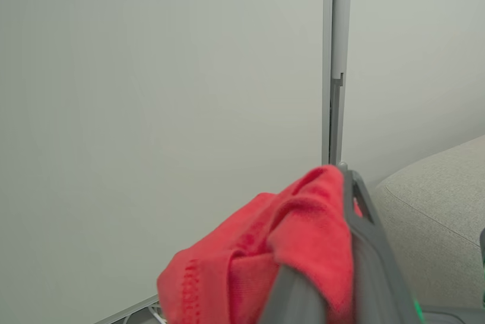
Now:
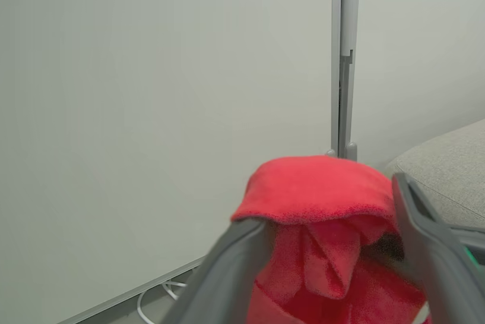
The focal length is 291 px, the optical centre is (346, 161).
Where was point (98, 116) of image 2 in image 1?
[88, 139]
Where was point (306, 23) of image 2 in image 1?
[297, 48]
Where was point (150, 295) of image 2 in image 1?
[135, 319]
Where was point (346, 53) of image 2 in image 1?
[337, 76]
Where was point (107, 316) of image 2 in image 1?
out of view
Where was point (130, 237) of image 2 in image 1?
[116, 259]
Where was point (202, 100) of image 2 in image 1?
[193, 122]
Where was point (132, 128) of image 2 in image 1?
[122, 150]
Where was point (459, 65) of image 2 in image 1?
[447, 86]
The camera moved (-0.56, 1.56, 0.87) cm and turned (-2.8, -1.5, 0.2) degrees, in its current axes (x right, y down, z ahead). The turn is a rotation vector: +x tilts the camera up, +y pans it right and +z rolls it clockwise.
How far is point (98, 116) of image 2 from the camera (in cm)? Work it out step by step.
Same point in image 1: (88, 139)
Lens distortion: too large to triangulate
Estimated depth: about 45.2 cm
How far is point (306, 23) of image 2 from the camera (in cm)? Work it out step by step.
Same point in image 1: (297, 48)
Lens distortion: small
Without the rotation = (297, 48) rotated by (2.8, 1.5, -0.2) degrees = (303, 32)
Shift in y = 32 - 23 = 9 px, too small to triangulate
Estimated depth: about 62.0 cm
